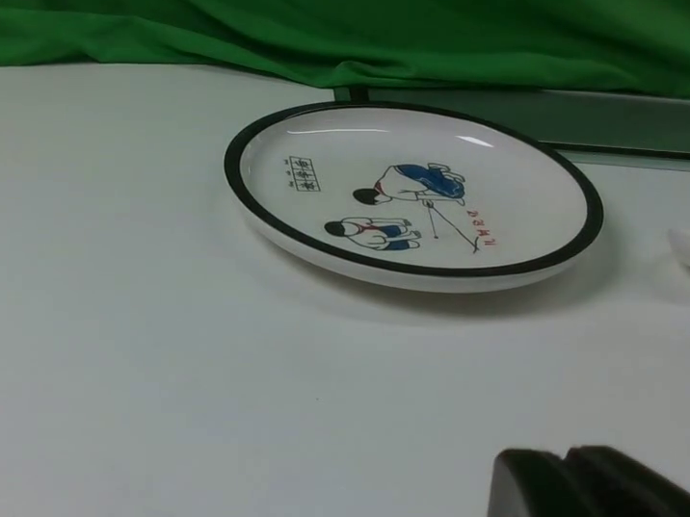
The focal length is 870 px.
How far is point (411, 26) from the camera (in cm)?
61.0
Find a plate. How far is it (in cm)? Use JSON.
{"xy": [417, 198], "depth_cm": 46.2}
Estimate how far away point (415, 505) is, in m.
0.29
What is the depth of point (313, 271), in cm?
41.0
